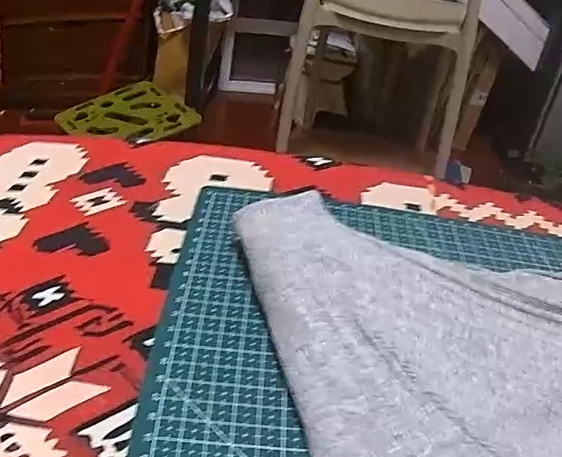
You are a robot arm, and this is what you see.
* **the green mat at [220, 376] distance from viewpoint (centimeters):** 24.2
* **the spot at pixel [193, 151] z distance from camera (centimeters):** 41.5
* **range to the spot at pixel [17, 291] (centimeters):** 27.8
